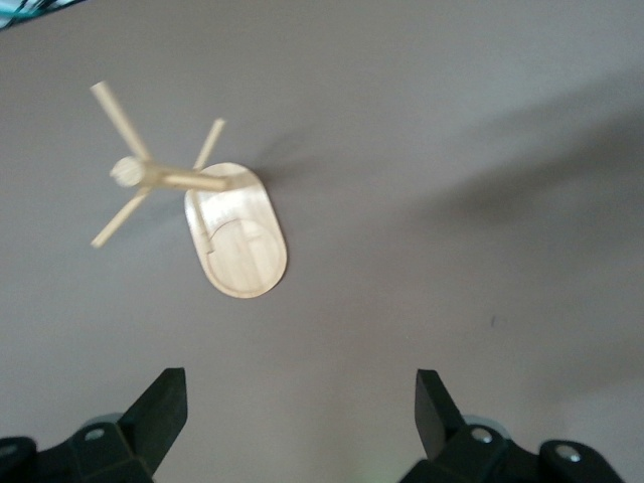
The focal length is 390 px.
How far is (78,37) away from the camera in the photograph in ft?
1.973

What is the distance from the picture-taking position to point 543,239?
62.8cm

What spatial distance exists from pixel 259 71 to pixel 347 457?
2.160 ft

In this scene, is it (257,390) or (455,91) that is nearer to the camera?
(455,91)

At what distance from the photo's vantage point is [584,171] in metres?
0.616

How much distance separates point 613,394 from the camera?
25.86 inches

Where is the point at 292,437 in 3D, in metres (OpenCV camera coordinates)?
(-0.057, 0.331, 0.672)

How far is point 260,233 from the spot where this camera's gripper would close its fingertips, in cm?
47.2

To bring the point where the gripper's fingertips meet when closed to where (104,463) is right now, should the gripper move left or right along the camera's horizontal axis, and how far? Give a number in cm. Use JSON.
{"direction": "left", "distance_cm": 4.2}

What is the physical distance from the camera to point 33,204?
2.070 ft

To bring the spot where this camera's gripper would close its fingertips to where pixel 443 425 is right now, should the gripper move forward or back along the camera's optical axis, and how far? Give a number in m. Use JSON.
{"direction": "back", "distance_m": 0.049}

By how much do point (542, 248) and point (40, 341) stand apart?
852 mm

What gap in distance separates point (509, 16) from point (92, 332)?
84.2 centimetres

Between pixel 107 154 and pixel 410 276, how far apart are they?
0.527 m

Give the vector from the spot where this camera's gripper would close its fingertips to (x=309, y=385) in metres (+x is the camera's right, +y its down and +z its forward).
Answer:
(-0.016, 0.175, 0.496)

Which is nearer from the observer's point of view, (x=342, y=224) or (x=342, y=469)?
(x=342, y=224)

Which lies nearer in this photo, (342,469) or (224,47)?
(224,47)

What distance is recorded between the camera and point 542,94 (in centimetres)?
60.3

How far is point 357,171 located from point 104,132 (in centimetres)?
41.0

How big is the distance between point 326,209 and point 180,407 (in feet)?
1.632

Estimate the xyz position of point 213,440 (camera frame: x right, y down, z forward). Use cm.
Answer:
(-19.4, 33.8, 67.4)

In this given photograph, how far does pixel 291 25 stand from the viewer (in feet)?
1.953

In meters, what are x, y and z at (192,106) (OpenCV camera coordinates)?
(-0.209, -0.220, 0.611)

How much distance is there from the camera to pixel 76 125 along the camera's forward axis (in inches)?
24.28

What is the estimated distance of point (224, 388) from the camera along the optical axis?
663 millimetres
